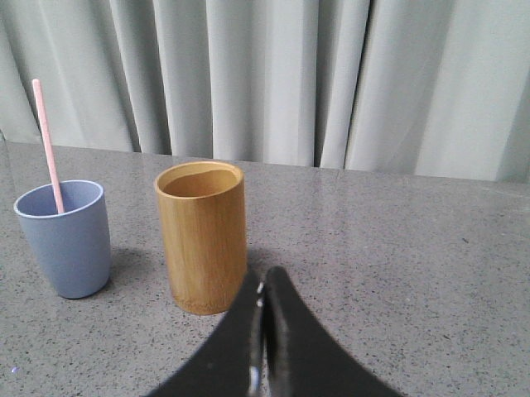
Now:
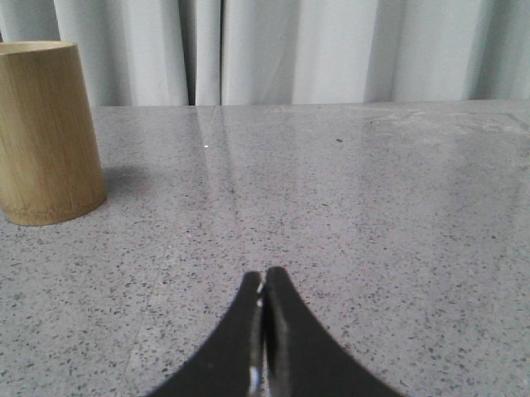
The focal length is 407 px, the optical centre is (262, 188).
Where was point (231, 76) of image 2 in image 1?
[358, 144]
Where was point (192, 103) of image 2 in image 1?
[317, 163]
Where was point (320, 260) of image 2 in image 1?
out of view
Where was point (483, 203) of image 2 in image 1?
out of view
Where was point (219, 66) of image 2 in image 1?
[348, 134]
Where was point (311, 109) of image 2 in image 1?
[437, 185]
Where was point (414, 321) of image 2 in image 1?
out of view
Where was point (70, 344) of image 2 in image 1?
out of view
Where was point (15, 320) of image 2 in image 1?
out of view
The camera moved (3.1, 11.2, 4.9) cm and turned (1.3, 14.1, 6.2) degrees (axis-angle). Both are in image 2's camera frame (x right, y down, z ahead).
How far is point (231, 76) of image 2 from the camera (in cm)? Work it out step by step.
Same point in image 1: (358, 144)
Lens distortion: small
Without the rotation = (358, 144) rotated by (-1.3, -14.1, -6.2) degrees = (252, 150)
Parallax in y = 150 − 76 = 74 px
Pixels from centre = 150 − 188 = -38 px
Depth = (focal length × move down − pixels from centre × move ahead) ÷ parallax = (407 × 11.2 − (-38) × 4.9) ÷ 74 = (4558.4 − (-186.2)) ÷ 74 = 4744.6 ÷ 74 = 64.1 cm
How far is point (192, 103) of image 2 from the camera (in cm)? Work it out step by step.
Same point in image 1: (317, 163)
Lens distortion: small
Without the rotation = (317, 163) rotated by (-1.3, -14.1, -6.2) degrees = (214, 172)
Parallax in y = 172 − 103 = 69 px
Pixels from centre = 172 − 188 = -16 px
Depth = (focal length × move down − pixels from centre × move ahead) ÷ parallax = (407 × 11.2 − (-16) × 4.9) ÷ 69 = (4558.4 − (-78.4)) ÷ 69 = 4636.8 ÷ 69 = 67.2 cm
